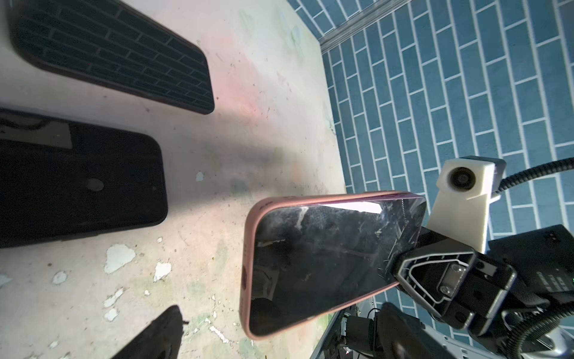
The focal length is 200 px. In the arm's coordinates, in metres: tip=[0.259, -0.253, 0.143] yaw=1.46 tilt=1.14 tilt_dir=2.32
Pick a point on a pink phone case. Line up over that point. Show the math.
Pink phone case: pixel (270, 203)
Where the gripper would land: (271, 312)
Error right in the picture ≈ -0.022 m
Error up in the picture ≈ 0.042 m
Picture right, in the arm's axes = (cos(yaw), sin(yaw)) = (cos(1.46), sin(1.46)) = (0.111, 0.994)
Picture up, in the arm's axes = (-sin(yaw), cos(yaw)) = (-0.994, 0.111)
Move = error right · picture right + error up · picture up = -0.022 · (0.111, 0.994) + 0.042 · (-0.994, 0.111) = (-0.044, -0.017) m
New position = tip + move = (0.259, -0.253) + (-0.044, -0.017) = (0.215, -0.270) m
Length of the move = √((-0.044)² + (-0.017)²) = 0.047 m
Lined up to begin with (within 0.02 m)? 0.047 ≥ 0.02, so no
